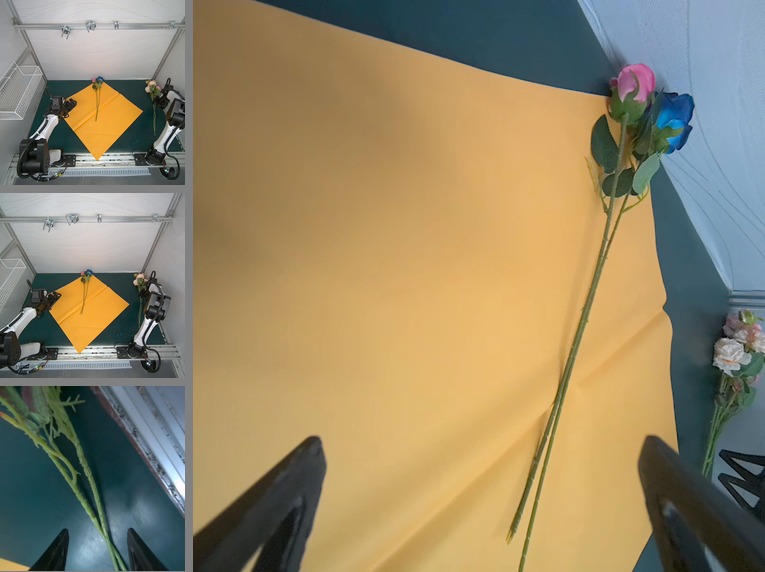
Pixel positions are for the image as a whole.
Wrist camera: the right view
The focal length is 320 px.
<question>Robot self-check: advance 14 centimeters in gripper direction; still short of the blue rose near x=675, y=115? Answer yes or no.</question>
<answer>Yes</answer>
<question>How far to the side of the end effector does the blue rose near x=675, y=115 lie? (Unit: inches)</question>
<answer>8.9 inches to the right</answer>
